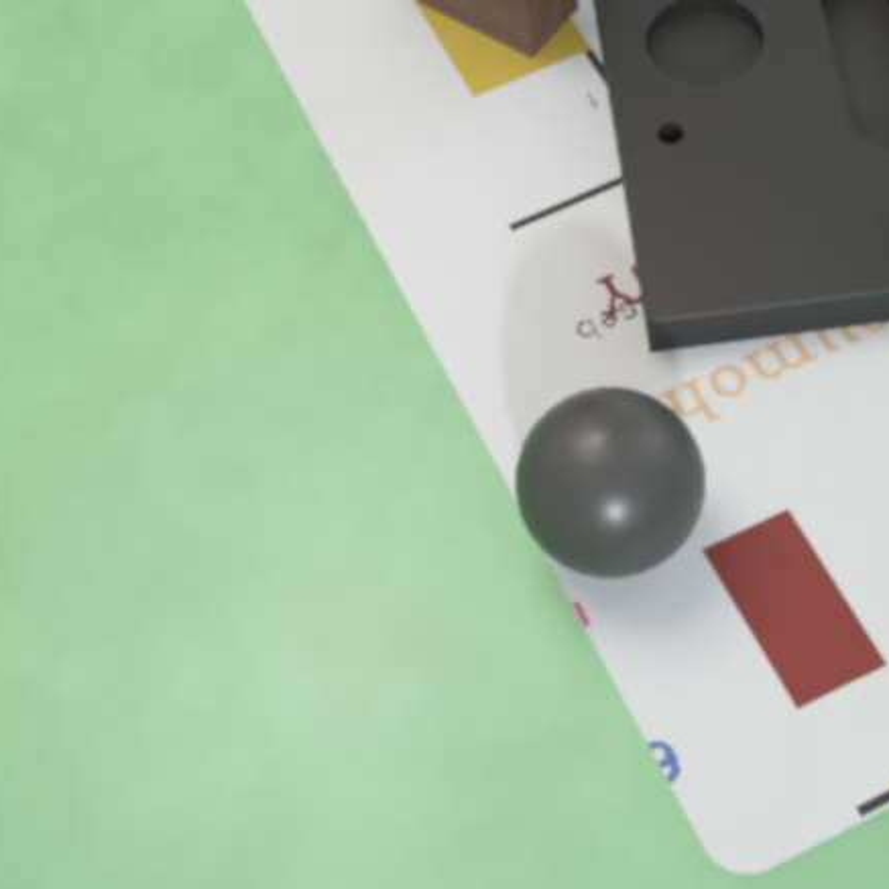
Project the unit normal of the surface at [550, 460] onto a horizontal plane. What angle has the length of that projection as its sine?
Approx. 37 deg.

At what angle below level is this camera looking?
Approx. 59 deg.

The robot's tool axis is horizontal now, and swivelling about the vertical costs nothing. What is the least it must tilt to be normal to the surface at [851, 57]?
Approx. 90 deg.

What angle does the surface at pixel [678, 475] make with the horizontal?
Approx. 51 deg.

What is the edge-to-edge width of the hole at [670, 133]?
Approx. 0.009 metres.

